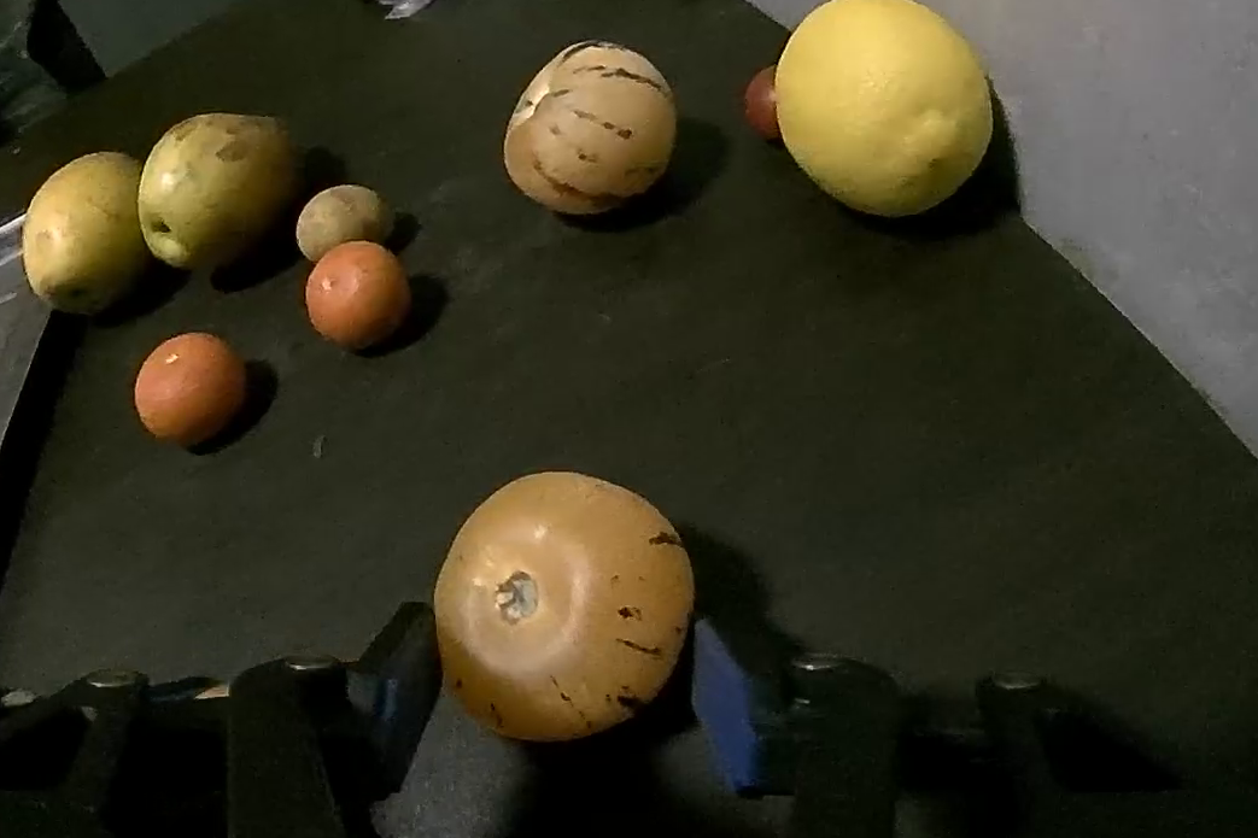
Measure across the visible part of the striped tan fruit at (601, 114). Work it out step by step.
True size ≈ 5.1 cm
Edge pixels: (553, 212), (634, 50)
Size in the image = √((634 − 553)² + (212 − 50)²) = 181 px
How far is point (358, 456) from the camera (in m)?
0.231
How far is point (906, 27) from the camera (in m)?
0.192
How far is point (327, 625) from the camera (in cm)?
20.1
